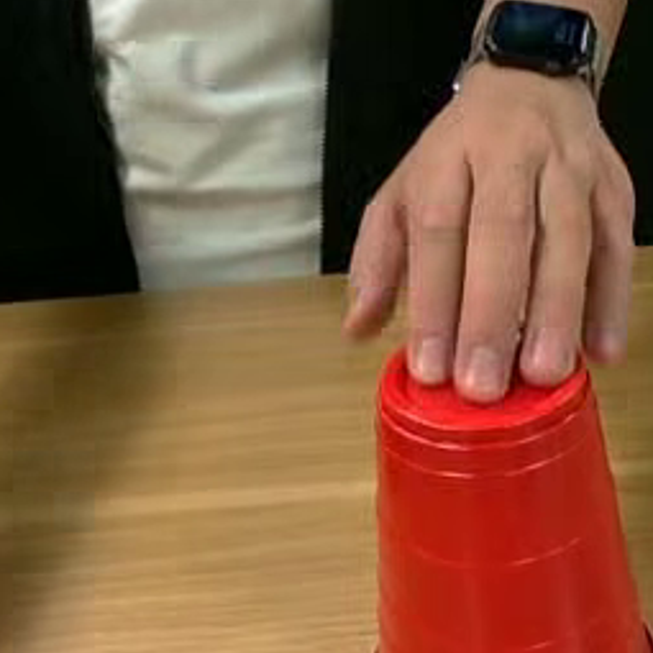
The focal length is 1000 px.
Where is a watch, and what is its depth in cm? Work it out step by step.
Location: (533, 37)
Edges: (474, 42), (602, 49)
Size in pixels = √((602 - 474)² + (49 - 42)²) = 128 px
Physical size ≈ 4.9 cm
Depth = focal length × physical size / size in pixels = 1000 × 4.9 / 128 = 38.3 cm
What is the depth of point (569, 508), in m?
0.276
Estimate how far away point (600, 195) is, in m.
0.319
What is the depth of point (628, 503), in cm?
40.4
